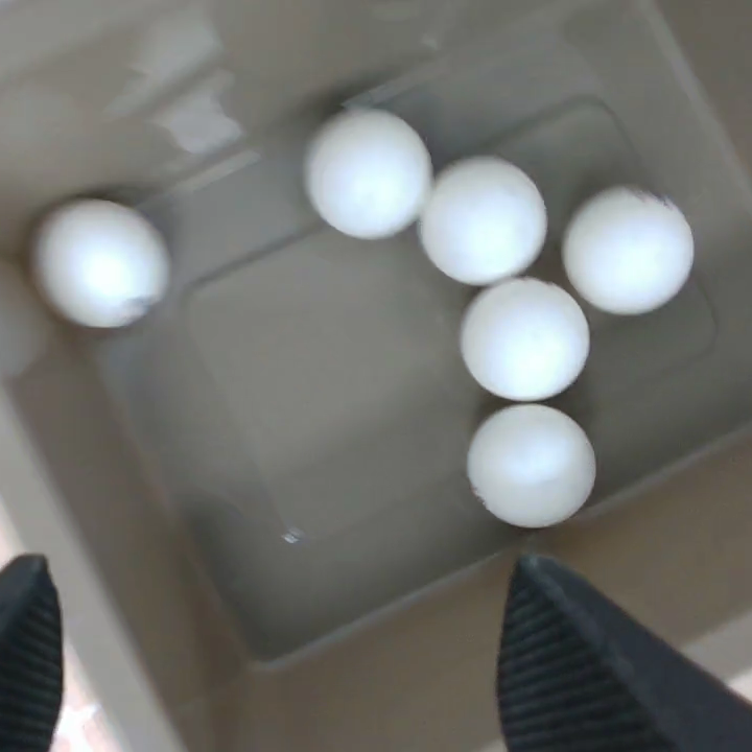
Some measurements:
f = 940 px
Range to the table tennis ball at (629,233) in m? A rough figure will do. Just the number.
0.31
0.02 m of clearance, enough for the table tennis ball at (629,233)?
no
